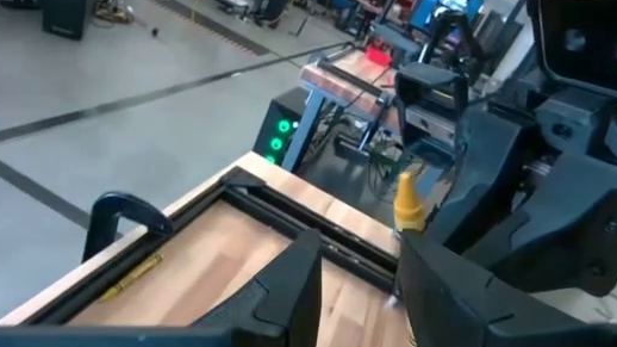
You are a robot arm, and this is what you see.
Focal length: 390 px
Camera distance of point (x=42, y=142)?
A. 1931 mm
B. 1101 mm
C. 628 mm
A.
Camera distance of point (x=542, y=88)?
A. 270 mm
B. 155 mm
B.
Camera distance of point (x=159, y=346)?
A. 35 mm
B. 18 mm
A.
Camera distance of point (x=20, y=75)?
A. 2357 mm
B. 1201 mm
A.
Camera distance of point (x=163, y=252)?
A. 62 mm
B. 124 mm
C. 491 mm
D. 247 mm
C.
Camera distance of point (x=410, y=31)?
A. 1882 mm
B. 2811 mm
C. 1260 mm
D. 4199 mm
B.
